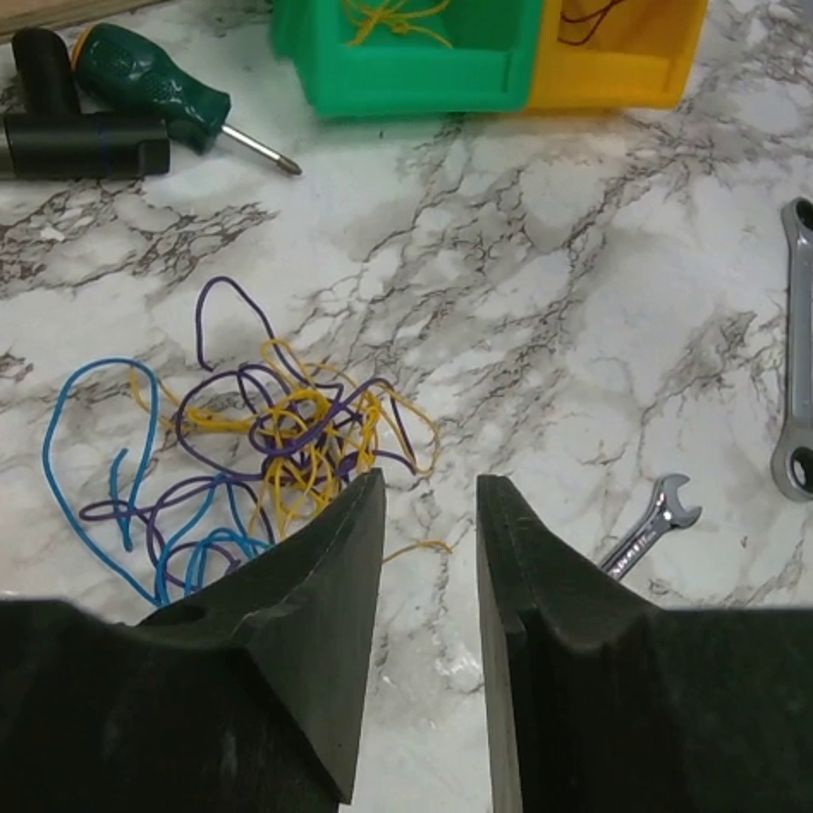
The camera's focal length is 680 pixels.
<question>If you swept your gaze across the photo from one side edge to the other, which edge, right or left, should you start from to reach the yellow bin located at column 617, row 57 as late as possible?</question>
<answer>left</answer>
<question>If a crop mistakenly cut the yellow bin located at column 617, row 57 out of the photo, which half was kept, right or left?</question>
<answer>left</answer>
